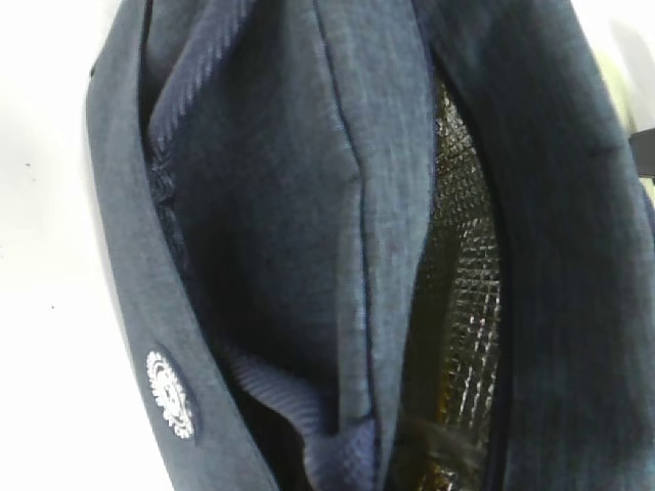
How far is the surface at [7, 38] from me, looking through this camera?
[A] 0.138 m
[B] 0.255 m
B
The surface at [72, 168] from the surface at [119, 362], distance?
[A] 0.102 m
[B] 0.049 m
A
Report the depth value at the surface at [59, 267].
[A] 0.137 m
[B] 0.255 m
B
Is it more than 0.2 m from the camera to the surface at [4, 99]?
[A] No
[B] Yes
B
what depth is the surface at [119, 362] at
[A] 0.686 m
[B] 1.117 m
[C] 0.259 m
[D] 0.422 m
C
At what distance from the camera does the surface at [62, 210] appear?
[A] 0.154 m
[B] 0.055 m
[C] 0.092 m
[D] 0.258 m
D
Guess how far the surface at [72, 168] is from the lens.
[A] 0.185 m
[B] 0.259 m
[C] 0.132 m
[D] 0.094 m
B
